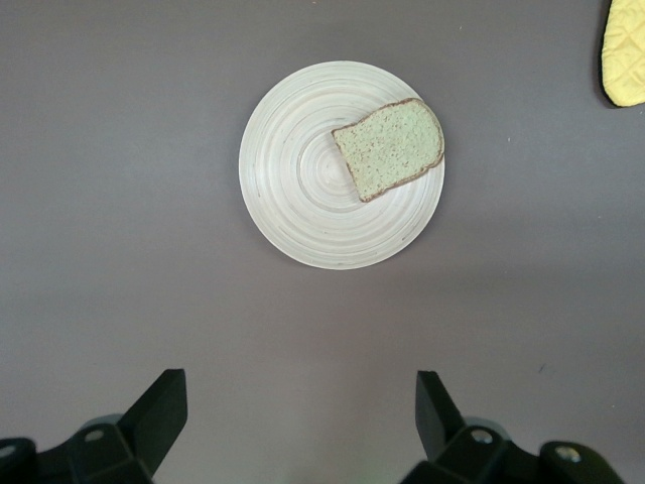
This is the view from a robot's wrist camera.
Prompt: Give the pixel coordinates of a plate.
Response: (303, 193)

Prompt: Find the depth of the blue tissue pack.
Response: This photo doesn't show any blue tissue pack.

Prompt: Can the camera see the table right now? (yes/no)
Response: yes

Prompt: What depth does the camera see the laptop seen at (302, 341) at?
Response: I don't see a laptop.

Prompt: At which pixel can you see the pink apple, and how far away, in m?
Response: The camera can't see the pink apple from here.

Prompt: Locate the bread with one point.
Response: (390, 148)

